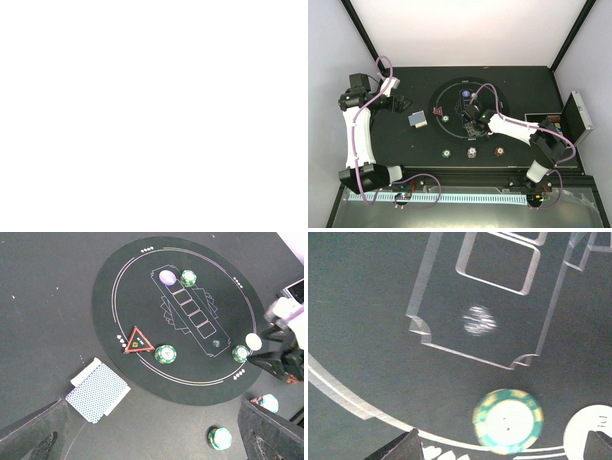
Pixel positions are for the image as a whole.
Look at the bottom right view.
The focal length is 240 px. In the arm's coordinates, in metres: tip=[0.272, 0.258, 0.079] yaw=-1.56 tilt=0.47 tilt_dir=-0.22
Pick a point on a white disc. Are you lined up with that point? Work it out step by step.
White disc: pixel (604, 422)
Going straight down, the gripper lands at: (493, 415)
Offset right in the image ~ 0.076 m
Offset up in the image ~ -0.009 m
Image right, in the arm's axes = (cos(yaw), sin(yaw)) = (cos(-1.56), sin(-1.56)) = (0.011, -1.000)
Image up, in the arm's axes = (-sin(yaw), cos(yaw)) = (1.000, 0.011)
Move = offset right * image right + offset up * image up = 0.076 * (0.011, -1.000) + (-0.009) * (1.000, 0.011) = (-0.008, -0.076) m
Target = tip + move = (0.272, 0.258) + (-0.008, -0.076) = (0.264, 0.182) m
Distance to move = sqrt((-0.008)**2 + (-0.076)**2) = 0.076 m
Lined up (within 0.02 m)? 0.076 >= 0.02, so no
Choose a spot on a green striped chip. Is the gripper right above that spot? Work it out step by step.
Green striped chip: pixel (508, 421)
Going straight down, the gripper lands at: (493, 415)
Offset right in the image ~ 0.009 m
Offset up in the image ~ -0.003 m
Image right, in the arm's axes = (cos(yaw), sin(yaw)) = (cos(-1.56), sin(-1.56)) = (0.011, -1.000)
Image up, in the arm's axes = (-sin(yaw), cos(yaw)) = (1.000, 0.011)
Move = offset right * image right + offset up * image up = 0.009 * (0.011, -1.000) + (-0.003) * (1.000, 0.011) = (-0.003, -0.009) m
Target = tip + move = (0.272, 0.258) + (-0.003, -0.009) = (0.269, 0.249) m
Distance to move = sqrt((-0.003)**2 + (-0.009)**2) = 0.009 m
Lined up (within 0.02 m)? 0.009 < 0.02, so yes
